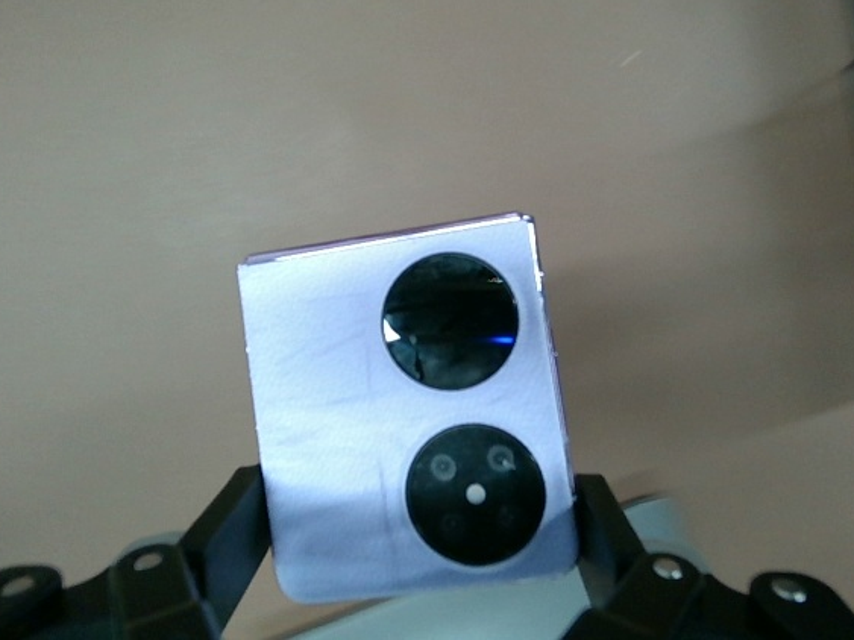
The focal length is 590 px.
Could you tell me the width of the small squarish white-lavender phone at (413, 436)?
about 0.074 metres
